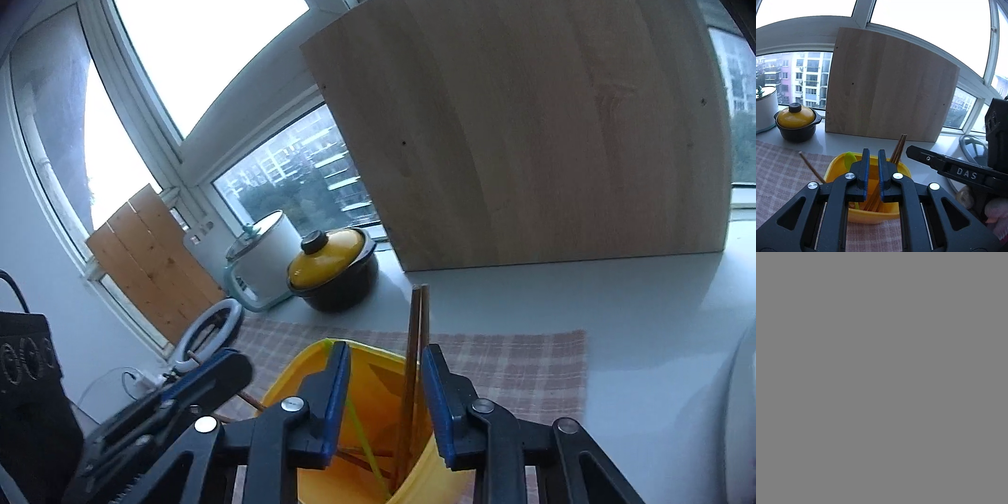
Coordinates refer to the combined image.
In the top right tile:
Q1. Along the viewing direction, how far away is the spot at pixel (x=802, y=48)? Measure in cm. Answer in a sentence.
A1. Relative to the camera, the spot at pixel (x=802, y=48) sits at a depth of 30.3 cm.

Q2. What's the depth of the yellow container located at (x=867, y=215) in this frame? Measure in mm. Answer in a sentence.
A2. From where the picture was taken, the yellow container located at (x=867, y=215) is about 121 mm away.

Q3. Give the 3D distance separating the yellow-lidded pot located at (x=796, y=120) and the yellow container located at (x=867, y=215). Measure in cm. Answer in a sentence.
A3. Taking depth into account, the yellow-lidded pot located at (x=796, y=120) and the yellow container located at (x=867, y=215) are 32.7 cm apart.

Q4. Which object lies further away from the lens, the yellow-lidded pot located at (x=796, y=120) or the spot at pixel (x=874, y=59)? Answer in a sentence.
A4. Between the yellow-lidded pot located at (x=796, y=120) and the spot at pixel (x=874, y=59), the greater distance from the camera belongs to the spot at pixel (x=874, y=59).

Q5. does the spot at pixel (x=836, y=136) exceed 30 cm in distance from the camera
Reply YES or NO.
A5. YES

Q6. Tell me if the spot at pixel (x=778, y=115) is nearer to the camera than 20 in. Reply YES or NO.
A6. YES

